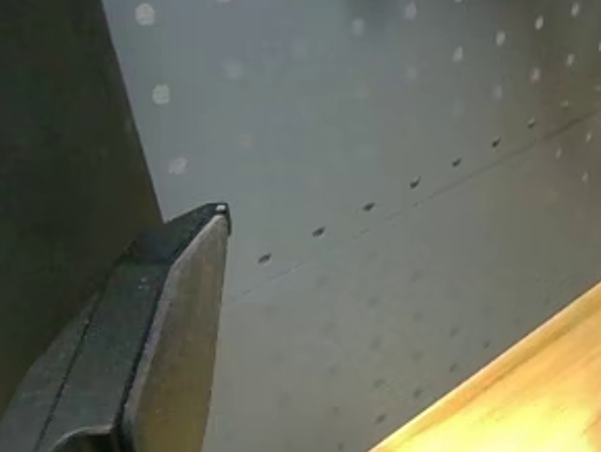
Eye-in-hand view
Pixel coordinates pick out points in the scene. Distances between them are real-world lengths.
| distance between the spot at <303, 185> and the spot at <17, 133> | 152 mm |
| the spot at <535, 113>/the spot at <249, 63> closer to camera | the spot at <249, 63> |
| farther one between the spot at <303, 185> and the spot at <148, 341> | the spot at <303, 185> |
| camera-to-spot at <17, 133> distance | 131 mm |
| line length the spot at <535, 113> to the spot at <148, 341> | 280 mm |
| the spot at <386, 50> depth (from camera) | 272 mm |
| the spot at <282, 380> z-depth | 318 mm |
